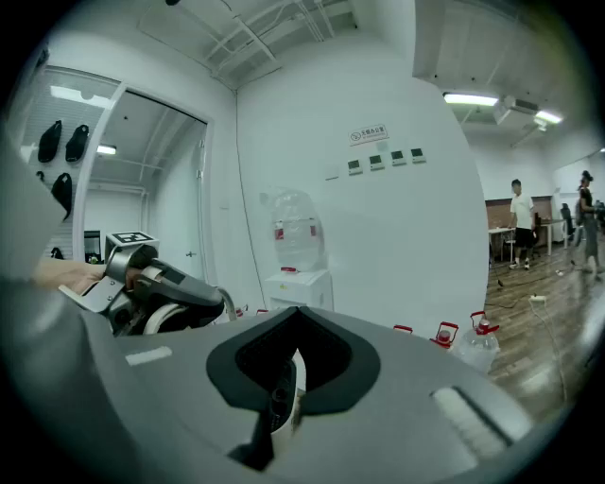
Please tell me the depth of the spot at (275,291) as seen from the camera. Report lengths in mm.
I'd estimate 695 millimeters.
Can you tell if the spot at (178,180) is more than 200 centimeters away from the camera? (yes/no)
No.
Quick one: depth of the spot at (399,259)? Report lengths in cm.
Approximately 67.7 centimeters.
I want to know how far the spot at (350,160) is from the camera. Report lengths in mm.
748 millimeters or so.
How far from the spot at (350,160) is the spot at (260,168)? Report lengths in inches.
That's roughly 27.0 inches.
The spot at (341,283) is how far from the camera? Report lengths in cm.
I'd estimate 83.4 centimeters.
